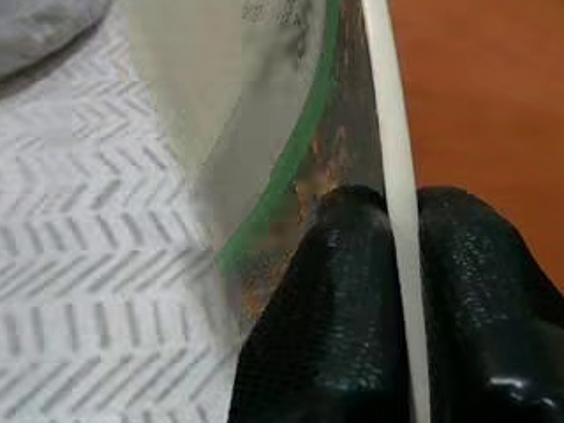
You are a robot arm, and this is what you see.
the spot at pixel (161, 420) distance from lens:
15.4 inches
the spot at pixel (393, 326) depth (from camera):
2.6 inches
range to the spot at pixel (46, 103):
23.4 inches
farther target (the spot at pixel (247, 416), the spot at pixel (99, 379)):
The spot at pixel (99, 379)
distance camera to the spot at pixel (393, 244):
3.0 inches
